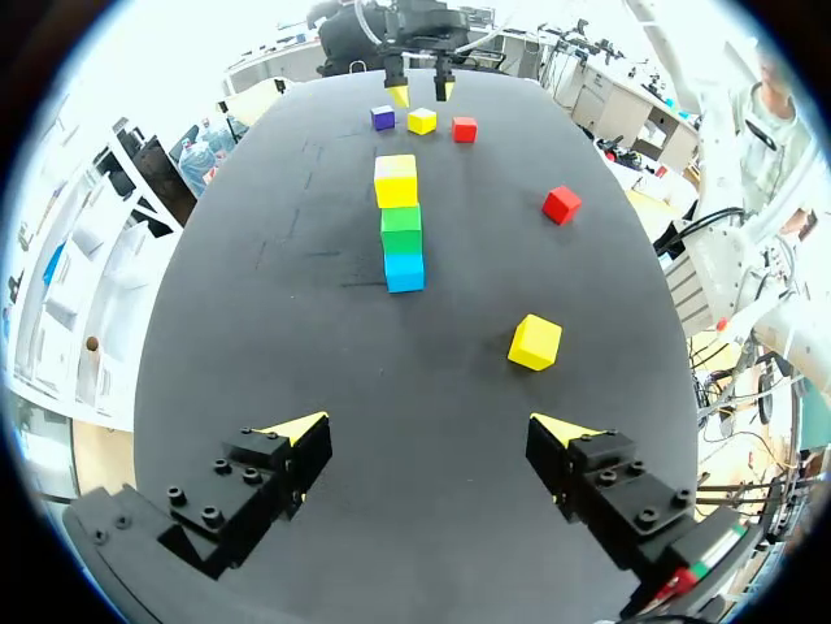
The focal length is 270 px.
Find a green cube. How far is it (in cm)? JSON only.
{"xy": [399, 221], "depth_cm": 19.2}
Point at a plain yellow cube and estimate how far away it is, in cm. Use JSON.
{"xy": [396, 181], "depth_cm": 17.4}
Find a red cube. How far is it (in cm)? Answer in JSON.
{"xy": [561, 207], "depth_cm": 25.8}
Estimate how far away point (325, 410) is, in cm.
19.7
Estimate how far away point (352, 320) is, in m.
0.227
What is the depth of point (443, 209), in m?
0.278
